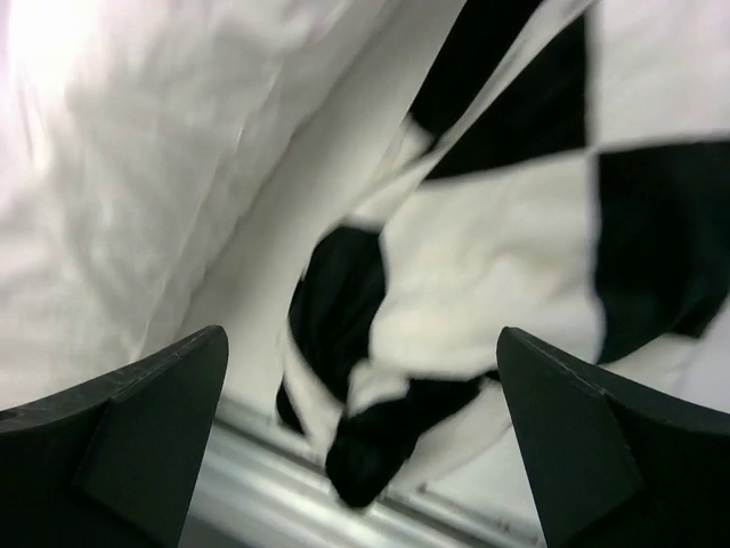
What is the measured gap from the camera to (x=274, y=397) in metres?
0.43

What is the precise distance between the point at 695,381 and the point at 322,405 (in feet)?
0.89

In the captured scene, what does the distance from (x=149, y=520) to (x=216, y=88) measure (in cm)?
25.6

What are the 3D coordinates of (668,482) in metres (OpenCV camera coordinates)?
(0.046, 0.032, 0.067)

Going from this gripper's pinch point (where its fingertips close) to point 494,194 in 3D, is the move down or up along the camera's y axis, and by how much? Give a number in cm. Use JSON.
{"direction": "up", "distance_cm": 7.3}

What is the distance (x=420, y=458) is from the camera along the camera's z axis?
38.1 centimetres

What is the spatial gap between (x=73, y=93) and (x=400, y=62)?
25.3 centimetres

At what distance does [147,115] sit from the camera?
0.27 meters

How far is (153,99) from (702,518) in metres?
0.30

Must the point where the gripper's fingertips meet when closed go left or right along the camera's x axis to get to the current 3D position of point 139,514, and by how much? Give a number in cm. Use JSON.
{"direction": "left", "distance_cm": 4.3}

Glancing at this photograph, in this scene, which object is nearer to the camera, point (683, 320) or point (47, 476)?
point (47, 476)

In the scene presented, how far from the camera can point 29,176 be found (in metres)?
0.26

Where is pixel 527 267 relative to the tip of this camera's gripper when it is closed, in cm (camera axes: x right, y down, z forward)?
(11.3, -2.2, 15.1)

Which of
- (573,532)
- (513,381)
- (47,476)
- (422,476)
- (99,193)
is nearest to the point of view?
(47,476)

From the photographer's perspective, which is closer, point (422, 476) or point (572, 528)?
point (572, 528)

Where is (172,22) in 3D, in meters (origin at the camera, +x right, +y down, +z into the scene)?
(-0.108, -0.143, 0.254)

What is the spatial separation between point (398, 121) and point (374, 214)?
92 millimetres

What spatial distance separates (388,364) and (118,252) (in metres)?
0.20

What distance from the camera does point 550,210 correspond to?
0.29m

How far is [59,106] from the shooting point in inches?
9.72

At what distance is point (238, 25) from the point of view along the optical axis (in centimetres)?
27.0

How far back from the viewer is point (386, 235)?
0.35m

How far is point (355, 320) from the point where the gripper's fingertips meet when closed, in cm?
19.4

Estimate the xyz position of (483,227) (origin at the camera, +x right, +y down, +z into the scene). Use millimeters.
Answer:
(85, -32, 317)

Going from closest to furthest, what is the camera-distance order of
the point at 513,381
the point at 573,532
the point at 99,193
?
the point at 573,532 < the point at 513,381 < the point at 99,193

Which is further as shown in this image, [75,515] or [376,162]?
[376,162]

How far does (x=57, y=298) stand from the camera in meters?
0.30
